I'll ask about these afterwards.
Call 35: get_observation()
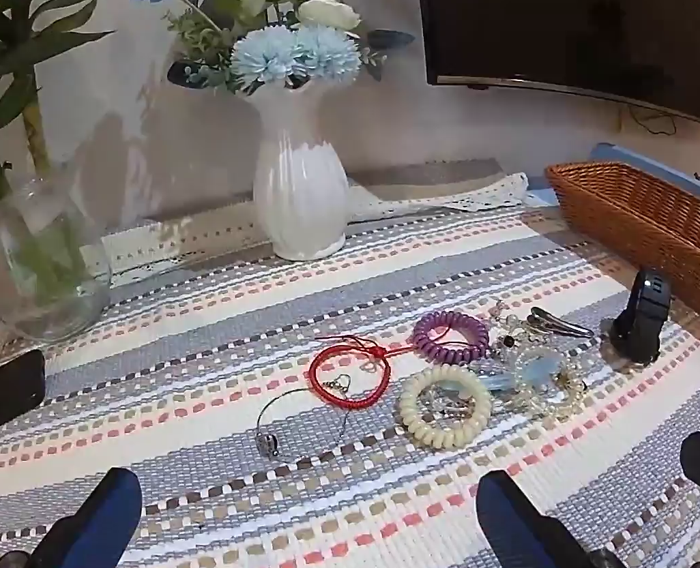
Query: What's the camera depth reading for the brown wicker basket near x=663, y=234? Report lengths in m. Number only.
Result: 0.302
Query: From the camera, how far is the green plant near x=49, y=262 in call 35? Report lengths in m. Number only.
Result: 0.303
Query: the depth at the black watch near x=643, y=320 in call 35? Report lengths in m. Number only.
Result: 0.238
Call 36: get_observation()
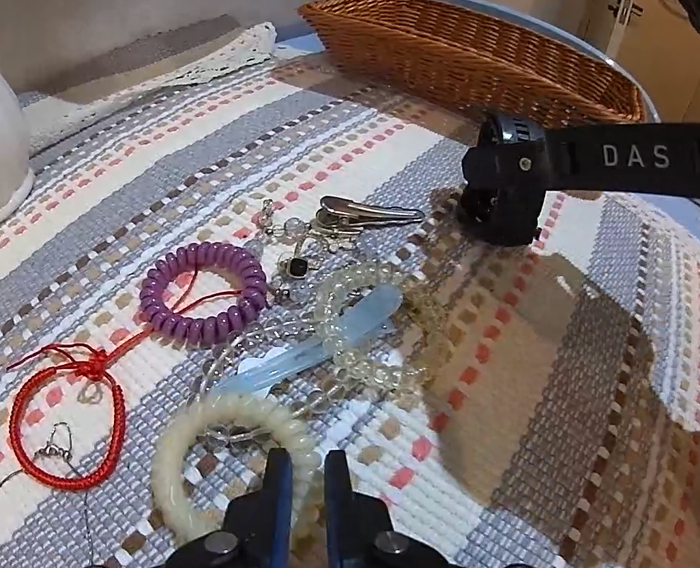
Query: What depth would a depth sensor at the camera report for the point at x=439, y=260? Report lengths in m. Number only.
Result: 0.199
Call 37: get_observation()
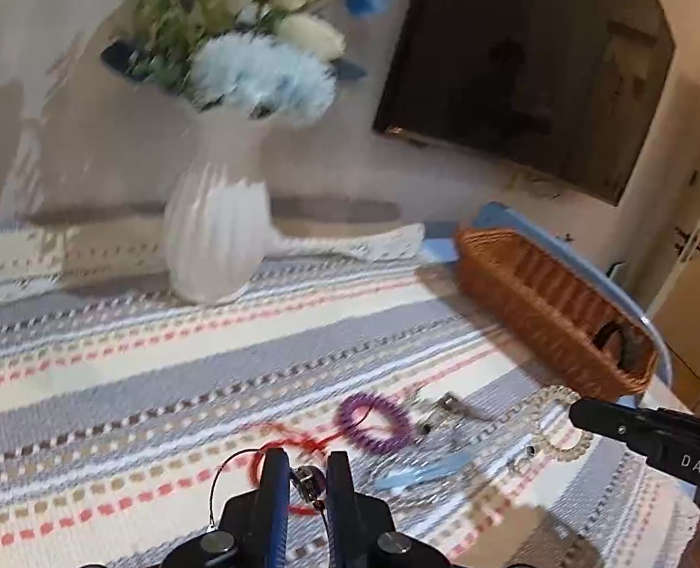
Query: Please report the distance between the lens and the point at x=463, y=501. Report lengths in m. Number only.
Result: 0.256
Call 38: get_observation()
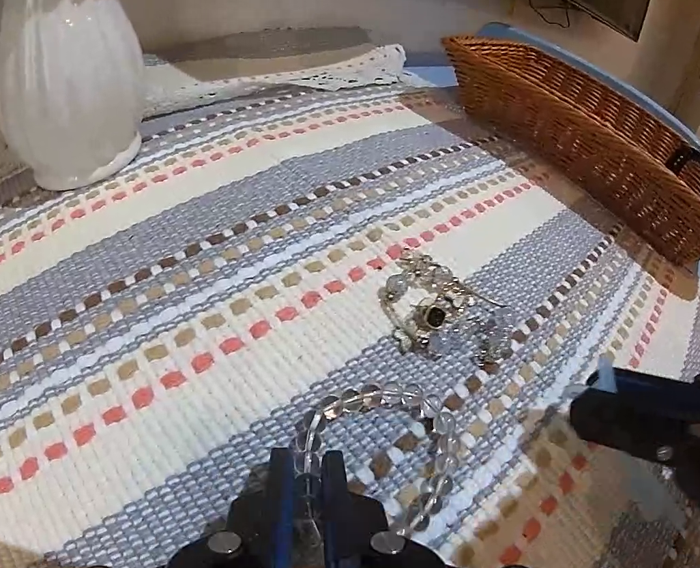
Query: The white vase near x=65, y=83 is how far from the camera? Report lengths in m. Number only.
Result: 0.155
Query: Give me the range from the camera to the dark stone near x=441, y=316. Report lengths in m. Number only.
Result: 0.169
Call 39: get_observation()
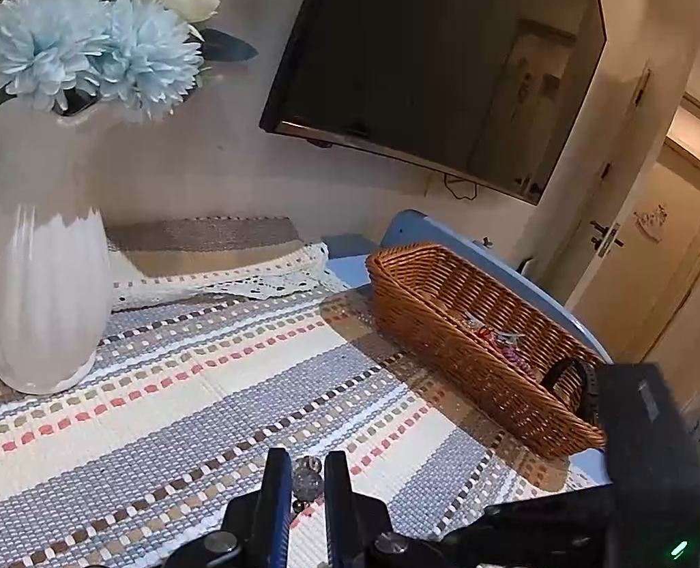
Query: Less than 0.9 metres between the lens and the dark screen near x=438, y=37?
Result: yes
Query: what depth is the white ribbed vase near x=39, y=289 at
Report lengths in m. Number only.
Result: 0.163
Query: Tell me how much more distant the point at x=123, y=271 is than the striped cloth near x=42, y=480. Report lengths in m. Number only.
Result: 0.152
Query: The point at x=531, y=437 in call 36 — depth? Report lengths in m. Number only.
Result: 0.143
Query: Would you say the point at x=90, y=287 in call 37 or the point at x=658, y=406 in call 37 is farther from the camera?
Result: point at x=658, y=406 in call 37
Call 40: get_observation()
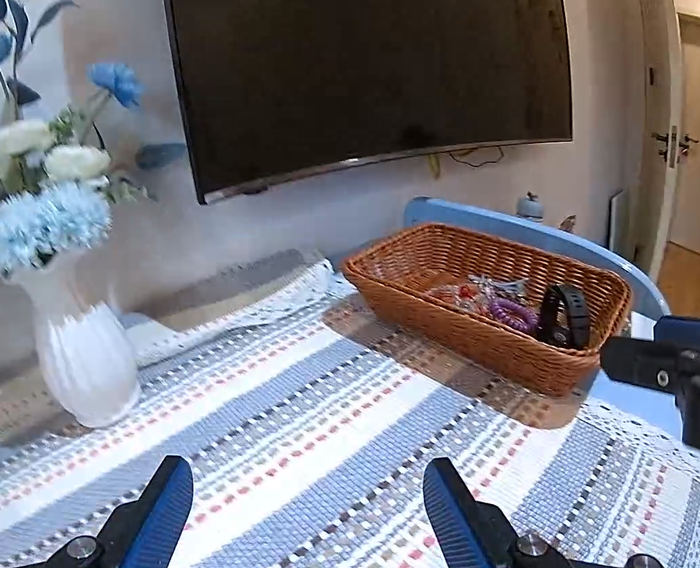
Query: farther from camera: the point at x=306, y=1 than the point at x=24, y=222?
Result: yes
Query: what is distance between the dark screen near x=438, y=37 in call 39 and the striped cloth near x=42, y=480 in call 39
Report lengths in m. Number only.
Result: 0.461
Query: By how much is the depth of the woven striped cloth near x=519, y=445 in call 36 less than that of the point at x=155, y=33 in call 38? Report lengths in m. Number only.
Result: 0.144
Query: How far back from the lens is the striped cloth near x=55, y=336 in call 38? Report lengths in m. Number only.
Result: 0.138
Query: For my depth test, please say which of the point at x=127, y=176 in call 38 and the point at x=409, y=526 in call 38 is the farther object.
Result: point at x=127, y=176 in call 38
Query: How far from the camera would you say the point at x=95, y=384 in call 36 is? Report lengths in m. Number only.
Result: 0.138
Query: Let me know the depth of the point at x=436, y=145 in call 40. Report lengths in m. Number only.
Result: 0.577
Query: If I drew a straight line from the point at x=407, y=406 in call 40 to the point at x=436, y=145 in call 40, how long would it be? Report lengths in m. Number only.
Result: 0.392
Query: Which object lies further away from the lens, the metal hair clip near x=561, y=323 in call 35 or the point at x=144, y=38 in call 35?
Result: point at x=144, y=38 in call 35
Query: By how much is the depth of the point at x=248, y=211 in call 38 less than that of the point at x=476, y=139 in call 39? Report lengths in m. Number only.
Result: 0.331
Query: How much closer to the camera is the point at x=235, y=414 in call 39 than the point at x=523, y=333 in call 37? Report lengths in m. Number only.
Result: 0.201
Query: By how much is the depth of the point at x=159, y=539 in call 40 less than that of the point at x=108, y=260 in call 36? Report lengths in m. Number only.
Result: 0.104
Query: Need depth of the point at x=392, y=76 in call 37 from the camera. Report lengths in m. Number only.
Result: 0.373
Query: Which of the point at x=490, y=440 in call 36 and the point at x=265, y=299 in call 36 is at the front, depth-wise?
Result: point at x=490, y=440 in call 36
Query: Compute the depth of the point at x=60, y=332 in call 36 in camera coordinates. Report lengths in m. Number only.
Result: 0.152
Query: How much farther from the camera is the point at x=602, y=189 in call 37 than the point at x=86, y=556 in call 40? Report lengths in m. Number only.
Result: 0.805
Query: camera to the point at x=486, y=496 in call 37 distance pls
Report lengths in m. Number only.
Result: 0.264
